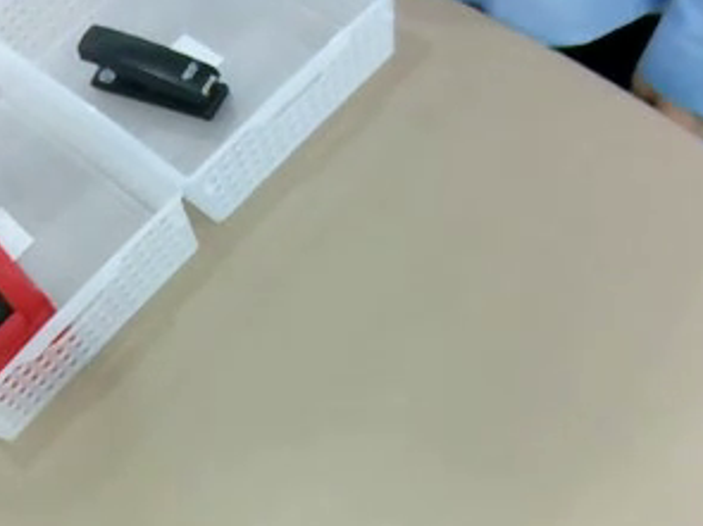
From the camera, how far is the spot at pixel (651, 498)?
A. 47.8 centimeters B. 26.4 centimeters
A.
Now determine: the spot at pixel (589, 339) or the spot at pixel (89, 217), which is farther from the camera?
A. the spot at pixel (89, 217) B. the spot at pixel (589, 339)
A.
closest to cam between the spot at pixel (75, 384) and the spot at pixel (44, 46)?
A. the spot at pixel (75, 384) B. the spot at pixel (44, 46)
A.
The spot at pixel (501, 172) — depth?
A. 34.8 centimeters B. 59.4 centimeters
B.
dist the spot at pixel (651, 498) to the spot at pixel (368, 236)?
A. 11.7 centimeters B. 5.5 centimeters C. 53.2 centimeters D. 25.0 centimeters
D.
